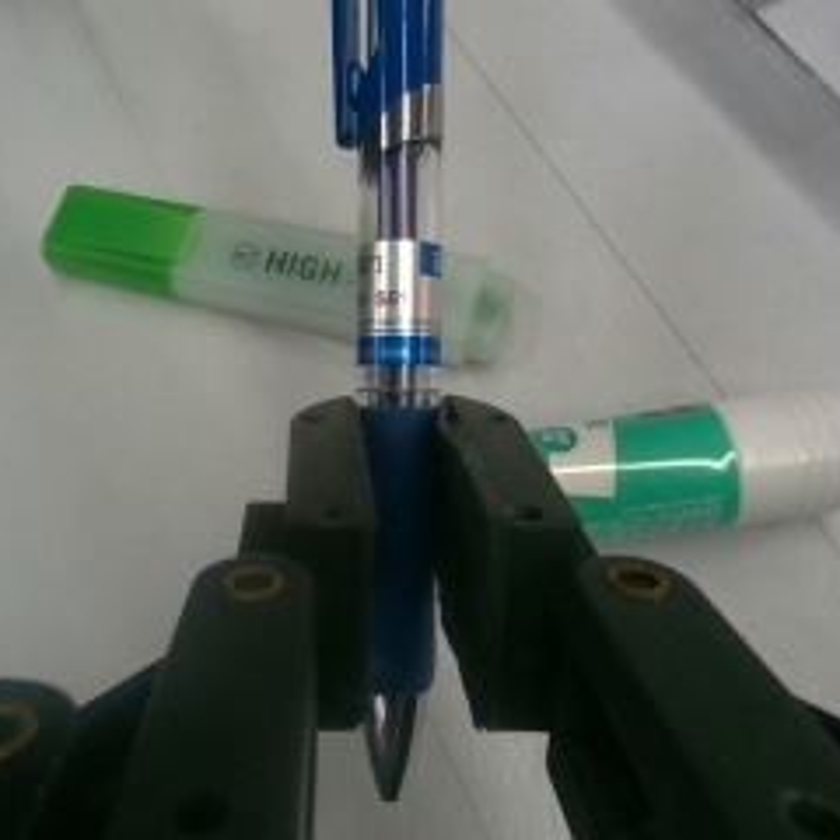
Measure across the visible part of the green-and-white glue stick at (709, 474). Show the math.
Real size ~ 2.4 cm
Opposite edges: (700, 403), (716, 525)
Size in pixels = sqrt((716 - 700)**2 + (525 - 403)**2) = 123 px
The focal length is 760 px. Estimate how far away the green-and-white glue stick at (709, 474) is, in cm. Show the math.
Depth = focal length * real size / size in pixels = 760 * 2.4 / 123 = 14.8 cm
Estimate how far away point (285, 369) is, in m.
0.189
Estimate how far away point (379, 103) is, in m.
0.090
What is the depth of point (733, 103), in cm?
19.2
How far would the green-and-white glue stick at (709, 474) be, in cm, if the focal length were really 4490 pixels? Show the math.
Depth = focal length * real size / size in pixels = 4490 * 2.4 / 123 = 87.6 cm
